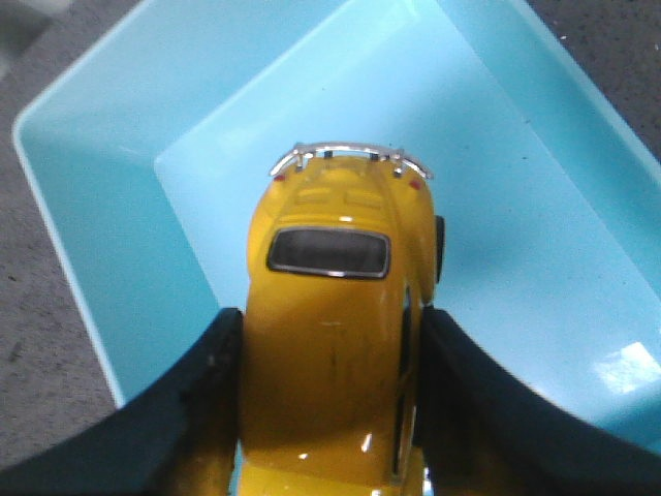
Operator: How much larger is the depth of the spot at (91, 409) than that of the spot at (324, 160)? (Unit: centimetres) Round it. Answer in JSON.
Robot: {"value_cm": 25}
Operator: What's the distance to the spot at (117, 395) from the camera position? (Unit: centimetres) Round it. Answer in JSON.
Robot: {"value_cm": 23}
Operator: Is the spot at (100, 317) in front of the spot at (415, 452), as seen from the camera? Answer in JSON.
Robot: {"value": false}
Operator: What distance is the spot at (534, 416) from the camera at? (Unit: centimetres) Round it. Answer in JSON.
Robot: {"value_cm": 7}
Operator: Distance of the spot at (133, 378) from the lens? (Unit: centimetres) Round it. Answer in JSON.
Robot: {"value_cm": 24}
